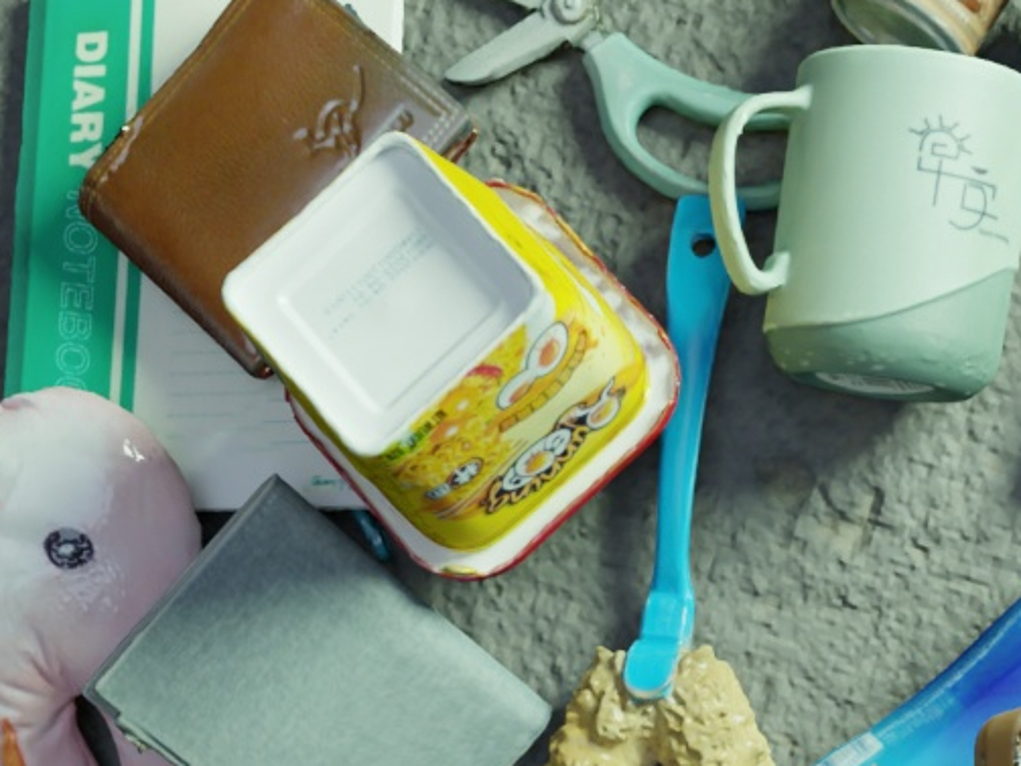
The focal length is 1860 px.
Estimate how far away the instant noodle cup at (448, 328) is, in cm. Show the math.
Opposite edges: (312, 198), (590, 499)
Actual span ≈ 13.2 cm
Span in pixels = √((590 − 312)² + (499 − 198)²) = 410 px
Depth = focal length × actual span / span in pixels = 1860 × 13.2 / 410 = 59.9 cm
